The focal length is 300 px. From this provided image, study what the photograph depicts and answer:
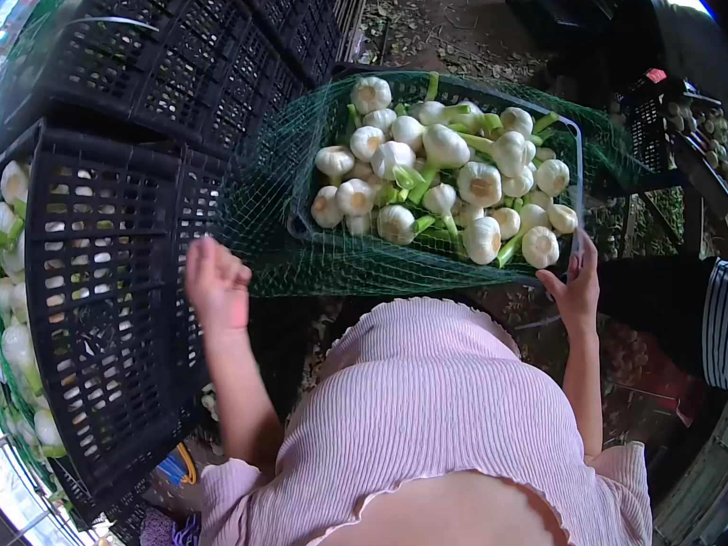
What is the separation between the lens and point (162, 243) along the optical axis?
32.9 cm

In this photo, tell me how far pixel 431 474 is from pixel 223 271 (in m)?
0.277

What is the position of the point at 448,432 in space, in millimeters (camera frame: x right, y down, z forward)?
(61, 112, 179)

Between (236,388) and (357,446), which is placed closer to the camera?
(357,446)

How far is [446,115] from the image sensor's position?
39.8cm

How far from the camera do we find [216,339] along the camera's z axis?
0.914ft

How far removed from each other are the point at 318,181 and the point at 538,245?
339 millimetres

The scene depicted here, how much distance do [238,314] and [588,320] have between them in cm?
42.4

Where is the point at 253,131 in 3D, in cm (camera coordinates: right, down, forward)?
(-33.5, -44.5, 79.0)

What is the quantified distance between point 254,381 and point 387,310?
0.202 m

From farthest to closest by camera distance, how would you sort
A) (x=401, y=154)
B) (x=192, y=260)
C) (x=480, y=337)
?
(x=401, y=154) > (x=480, y=337) > (x=192, y=260)

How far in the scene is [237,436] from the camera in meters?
0.282

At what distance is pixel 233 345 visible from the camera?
11.50 inches

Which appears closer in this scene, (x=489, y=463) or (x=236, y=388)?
(x=489, y=463)

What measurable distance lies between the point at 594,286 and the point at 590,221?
1282 mm

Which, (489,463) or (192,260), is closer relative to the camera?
(489,463)

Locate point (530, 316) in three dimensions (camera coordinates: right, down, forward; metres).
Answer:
(0.844, 0.208, 1.307)

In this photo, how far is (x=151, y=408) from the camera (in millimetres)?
325

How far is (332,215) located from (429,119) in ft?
0.707

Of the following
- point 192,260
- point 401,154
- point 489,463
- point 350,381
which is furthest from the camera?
point 401,154

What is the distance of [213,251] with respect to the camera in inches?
11.39

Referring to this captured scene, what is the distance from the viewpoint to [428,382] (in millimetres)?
216

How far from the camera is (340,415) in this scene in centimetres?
20.5
